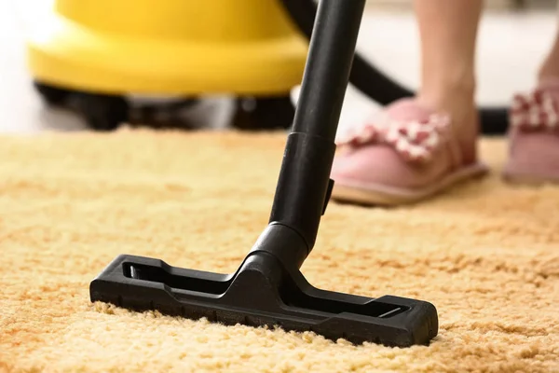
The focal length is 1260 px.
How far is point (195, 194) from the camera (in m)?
1.418
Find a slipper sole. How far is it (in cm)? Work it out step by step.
Position in the image: (401, 193)
Opposite edges: (334, 199), (486, 172)
Size in the image = √((486 - 334)² + (199 - 172)²) = 154 px
Real size ≈ 17.3 cm
Depth = focal length · real size / size in the image = 1260 · 17.3 / 154 = 141.5 cm
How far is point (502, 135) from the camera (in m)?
1.840
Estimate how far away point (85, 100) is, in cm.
185.2
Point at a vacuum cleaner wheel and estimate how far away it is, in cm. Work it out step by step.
Position in the image: (264, 113)
Opposite edges: (234, 116), (294, 110)
Size in the image = √((294 - 234)² + (116 - 110)²) = 60 px
Real size ≈ 9.1 cm
Depth = focal length · real size / size in the image = 1260 · 9.1 / 60 = 191.1 cm
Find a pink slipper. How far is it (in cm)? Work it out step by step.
Position in the image: (401, 157)
Opposite edges: (332, 172), (475, 140)
Size in the image = √((475 - 332)² + (172 - 140)²) = 147 px
Real size ≈ 16.7 cm
Depth = focal length · real size / size in the image = 1260 · 16.7 / 147 = 143.1 cm
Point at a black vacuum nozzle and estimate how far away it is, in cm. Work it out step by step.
Position in the image: (264, 297)
Opposite edges: (102, 274), (437, 322)
Size in the image = √((437 - 102)² + (322 - 274)²) = 338 px
Real size ≈ 27.0 cm
Depth = focal length · real size / size in the image = 1260 · 27.0 / 338 = 100.7 cm
